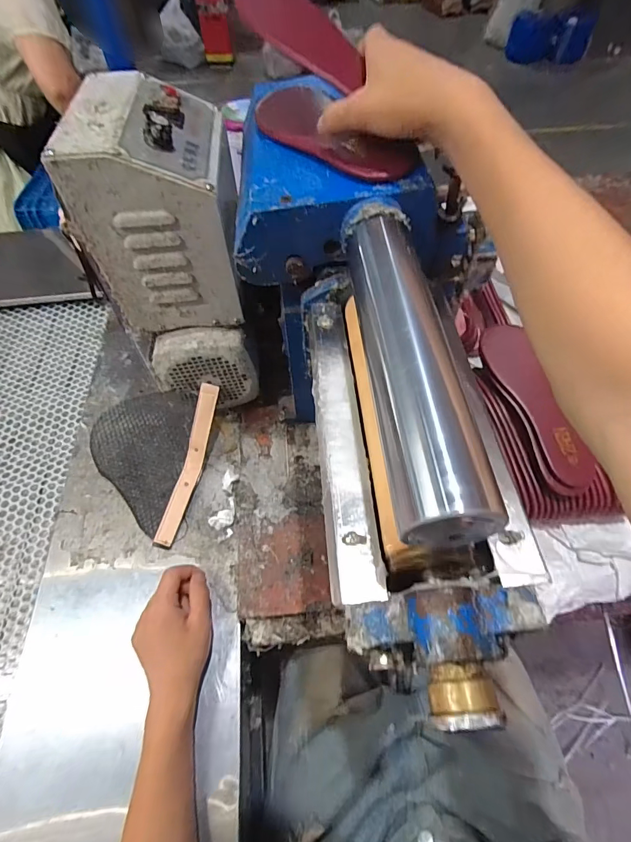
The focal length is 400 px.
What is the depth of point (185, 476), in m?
0.54
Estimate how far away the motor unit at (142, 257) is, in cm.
50.1
